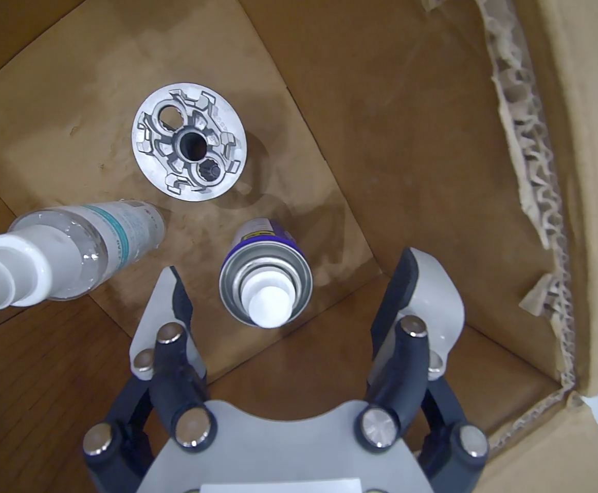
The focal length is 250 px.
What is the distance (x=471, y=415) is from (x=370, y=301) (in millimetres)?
112

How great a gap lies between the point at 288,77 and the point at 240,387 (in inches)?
9.73

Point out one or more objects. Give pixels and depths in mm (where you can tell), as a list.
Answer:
- metal disc (188,147)
- can (266,278): 107 mm
- bottle (79,249): 108 mm
- open box (437,105): 76 mm

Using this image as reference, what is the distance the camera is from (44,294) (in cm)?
9.3

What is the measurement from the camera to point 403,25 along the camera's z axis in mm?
69

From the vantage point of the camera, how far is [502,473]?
0.296 feet

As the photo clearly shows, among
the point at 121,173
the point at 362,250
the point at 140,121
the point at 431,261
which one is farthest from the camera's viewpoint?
the point at 362,250

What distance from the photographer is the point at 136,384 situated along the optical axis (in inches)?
3.07

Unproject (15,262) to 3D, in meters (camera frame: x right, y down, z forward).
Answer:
(-0.104, 0.006, 0.083)

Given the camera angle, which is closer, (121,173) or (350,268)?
(121,173)

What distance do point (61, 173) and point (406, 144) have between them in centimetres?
22.3

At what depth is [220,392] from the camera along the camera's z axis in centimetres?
22.2

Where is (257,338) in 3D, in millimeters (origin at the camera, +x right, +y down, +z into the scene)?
(-40, 87, 231)

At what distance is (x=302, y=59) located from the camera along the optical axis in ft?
0.440

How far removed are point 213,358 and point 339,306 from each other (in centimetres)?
12.4

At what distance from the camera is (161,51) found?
16.0 centimetres

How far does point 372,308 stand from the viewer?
215mm

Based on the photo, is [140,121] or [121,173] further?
[121,173]
